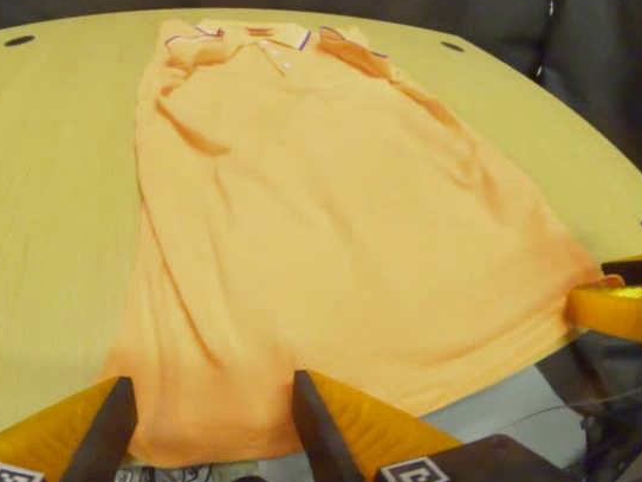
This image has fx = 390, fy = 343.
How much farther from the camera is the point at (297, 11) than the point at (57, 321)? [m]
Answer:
0.562
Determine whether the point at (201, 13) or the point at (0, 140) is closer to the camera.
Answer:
point at (0, 140)
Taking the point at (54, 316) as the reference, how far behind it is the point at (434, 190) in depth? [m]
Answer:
0.144
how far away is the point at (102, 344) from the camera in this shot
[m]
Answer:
0.152
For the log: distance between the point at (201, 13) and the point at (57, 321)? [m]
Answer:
0.711
